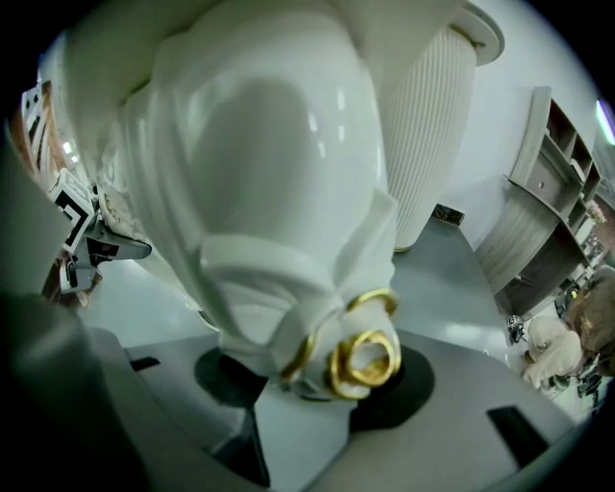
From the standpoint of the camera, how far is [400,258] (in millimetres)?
508
